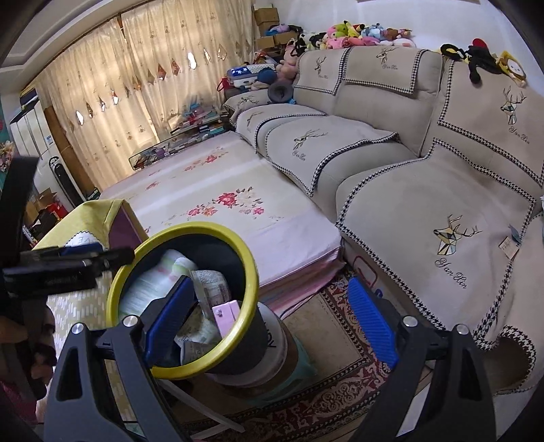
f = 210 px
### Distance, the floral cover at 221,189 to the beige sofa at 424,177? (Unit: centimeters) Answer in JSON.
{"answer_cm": 111.0}

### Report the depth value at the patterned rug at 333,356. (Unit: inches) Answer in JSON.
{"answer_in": 25.6}

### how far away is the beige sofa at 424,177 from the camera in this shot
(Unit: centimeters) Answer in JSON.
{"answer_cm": 57.4}

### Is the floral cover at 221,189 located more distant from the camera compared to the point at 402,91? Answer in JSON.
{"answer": true}

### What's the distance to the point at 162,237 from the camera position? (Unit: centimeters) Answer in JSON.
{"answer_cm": 30.6}

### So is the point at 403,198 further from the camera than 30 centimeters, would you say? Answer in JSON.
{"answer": true}

